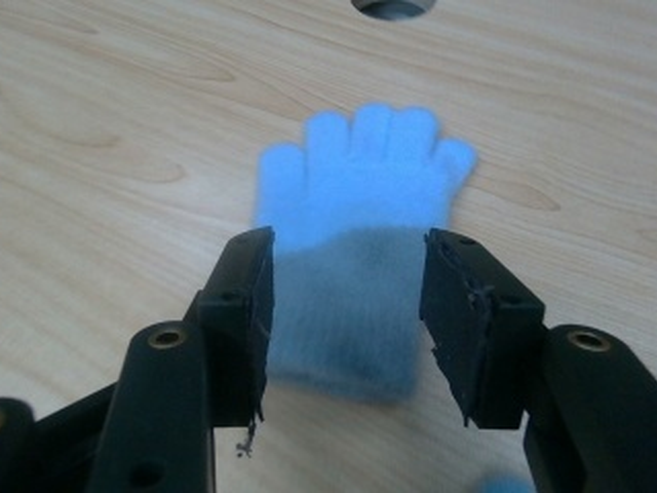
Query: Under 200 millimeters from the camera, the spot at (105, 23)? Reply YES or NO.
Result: NO
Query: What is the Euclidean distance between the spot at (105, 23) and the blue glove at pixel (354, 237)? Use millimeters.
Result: They're about 213 millimeters apart.
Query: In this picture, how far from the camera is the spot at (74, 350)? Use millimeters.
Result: That's 155 millimeters.
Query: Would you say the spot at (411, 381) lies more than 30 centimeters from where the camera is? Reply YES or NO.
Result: NO
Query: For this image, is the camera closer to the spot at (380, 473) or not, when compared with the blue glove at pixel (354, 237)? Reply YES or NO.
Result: YES
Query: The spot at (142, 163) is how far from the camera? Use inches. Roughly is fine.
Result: Looks like 8 inches.
